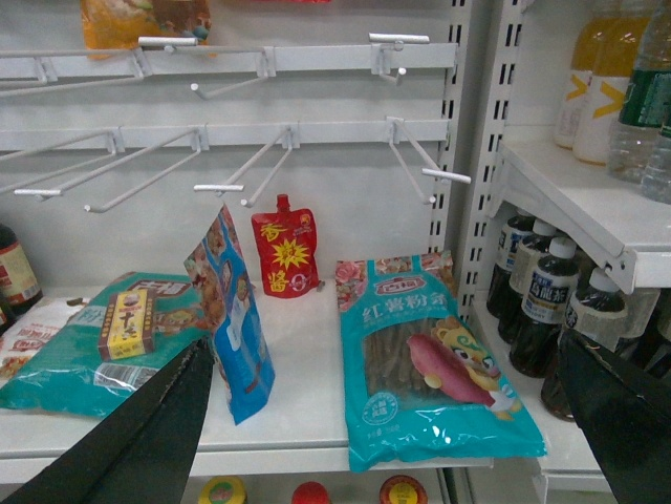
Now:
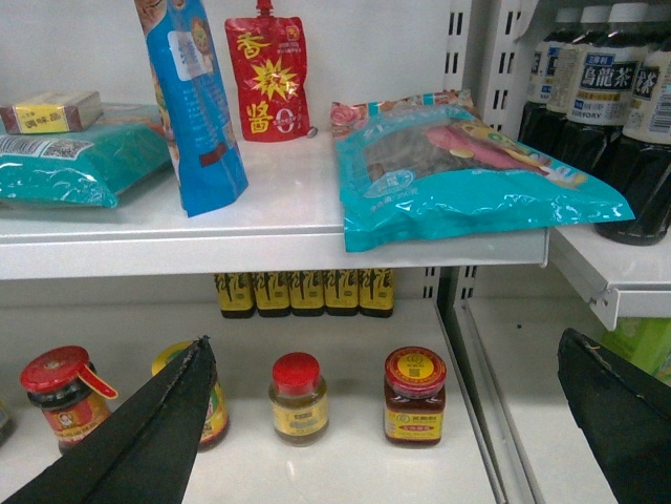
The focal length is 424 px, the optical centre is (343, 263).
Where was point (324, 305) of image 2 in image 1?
hidden
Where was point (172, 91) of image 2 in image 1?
[227, 358]
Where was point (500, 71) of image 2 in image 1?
[475, 235]
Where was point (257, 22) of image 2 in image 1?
[277, 216]
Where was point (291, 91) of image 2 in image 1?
[304, 261]
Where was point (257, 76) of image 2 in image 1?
[276, 252]
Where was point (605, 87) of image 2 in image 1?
[546, 300]
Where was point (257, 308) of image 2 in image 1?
hidden
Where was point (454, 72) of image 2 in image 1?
[437, 234]
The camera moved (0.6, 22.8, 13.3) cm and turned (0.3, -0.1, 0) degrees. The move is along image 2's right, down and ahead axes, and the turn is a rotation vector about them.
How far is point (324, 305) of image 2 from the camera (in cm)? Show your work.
In image 1: hidden, so can't triangulate
Depth ≈ 73.2 cm
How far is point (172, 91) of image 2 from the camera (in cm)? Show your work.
In image 1: (227, 358)
Lens distortion: small
Corrected for the turn = (227, 358) rotated by (-0.3, 0.1, 0) degrees = (228, 360)
Disparity in y = 360 - 91 = 269 px
Pixels from centre = 360 - 263 = 97 px
Depth = (focal length * move down - pixels from centre * move ahead) / disparity = (424 * 22.8 - 97 * 13.3) / 269 = (9667.2 - 1290.1) / 269 = 8377.1 / 269 = 31.1 cm
